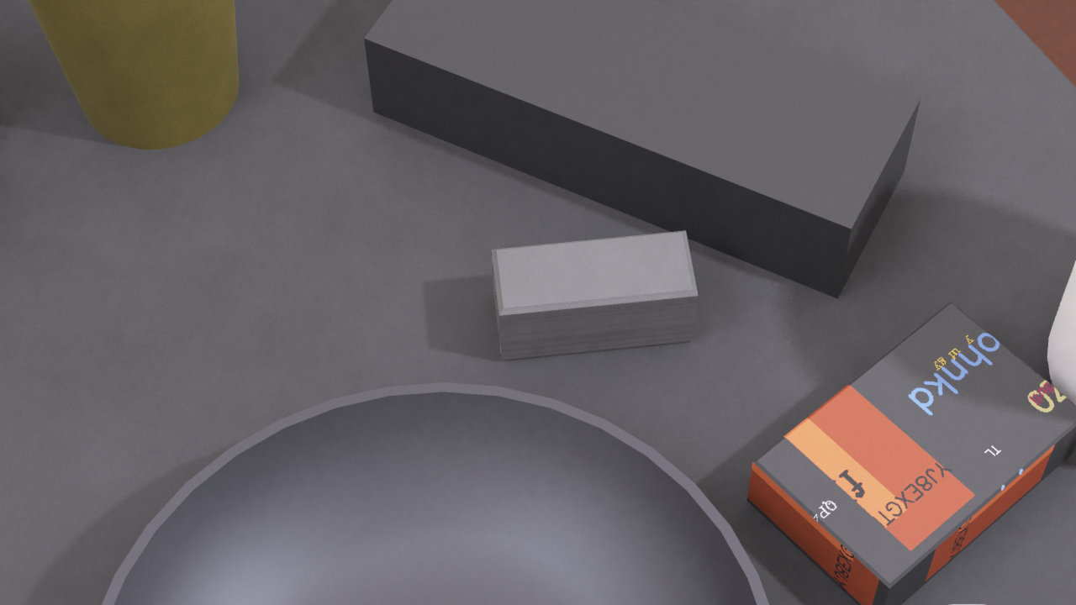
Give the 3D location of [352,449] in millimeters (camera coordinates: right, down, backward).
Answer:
(-50, 40, -540)

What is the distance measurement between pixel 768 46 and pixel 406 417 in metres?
0.163

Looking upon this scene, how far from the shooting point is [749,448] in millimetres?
565

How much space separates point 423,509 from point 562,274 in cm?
7.9

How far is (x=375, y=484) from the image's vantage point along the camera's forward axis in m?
0.542

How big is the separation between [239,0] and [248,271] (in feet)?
0.364

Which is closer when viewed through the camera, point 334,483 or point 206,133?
point 334,483

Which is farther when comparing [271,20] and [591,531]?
[271,20]

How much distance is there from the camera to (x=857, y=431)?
540 millimetres

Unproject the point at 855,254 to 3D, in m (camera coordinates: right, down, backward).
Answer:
(0.094, -0.014, -0.590)

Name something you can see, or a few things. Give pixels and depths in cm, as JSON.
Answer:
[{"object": "box", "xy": [914, 459], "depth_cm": 53.5}]

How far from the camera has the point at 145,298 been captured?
0.597 metres

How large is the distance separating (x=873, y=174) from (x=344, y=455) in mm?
172

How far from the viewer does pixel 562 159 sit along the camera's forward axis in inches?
23.83

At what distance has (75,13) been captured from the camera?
0.568 metres

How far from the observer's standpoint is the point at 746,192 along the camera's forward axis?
0.574 metres

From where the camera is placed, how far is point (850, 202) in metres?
0.569
